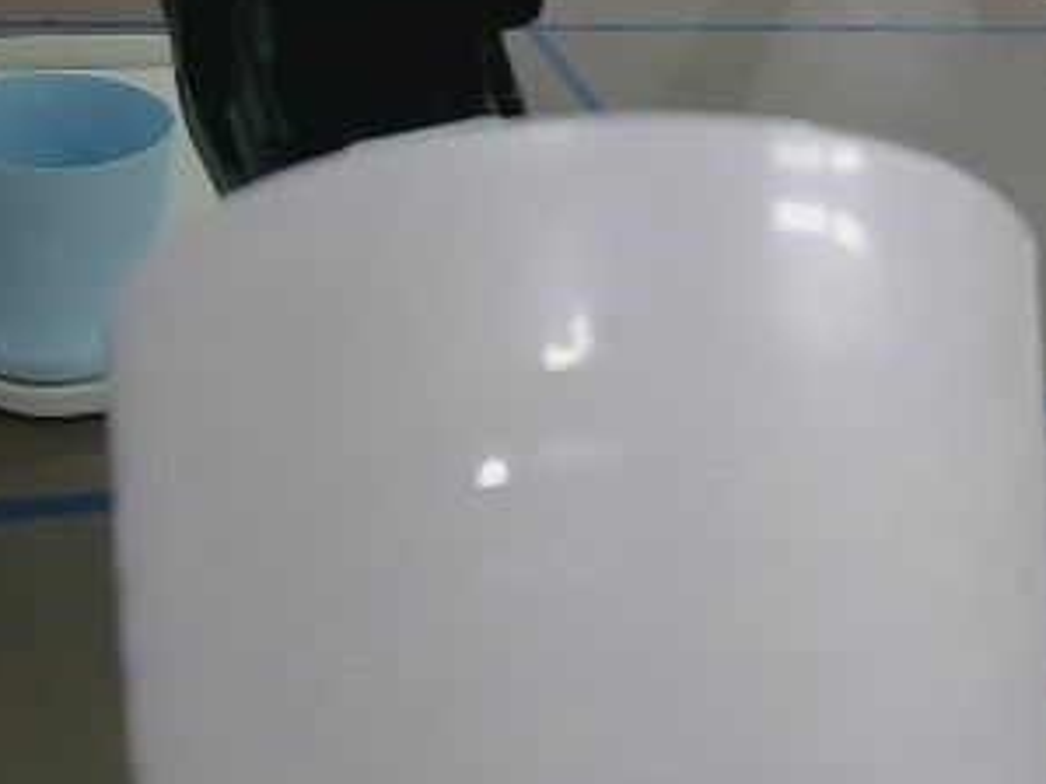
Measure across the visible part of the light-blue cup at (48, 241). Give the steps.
Physical size ≈ 10.2 cm
Edge pixels: (48, 75), (48, 383)
Apparent size = 383 - 75 = 308 px
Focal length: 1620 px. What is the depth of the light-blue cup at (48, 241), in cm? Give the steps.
Depth = focal length * physical size / apparent size = 1620 * 10.2 / 308 = 53.6 cm
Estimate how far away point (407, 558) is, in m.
0.112
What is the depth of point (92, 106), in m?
0.539
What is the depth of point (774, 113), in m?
0.837
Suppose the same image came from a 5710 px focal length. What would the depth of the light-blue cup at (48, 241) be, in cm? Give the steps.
Depth = focal length * physical size / apparent size = 5710 * 10.2 / 308 = 189.1 cm
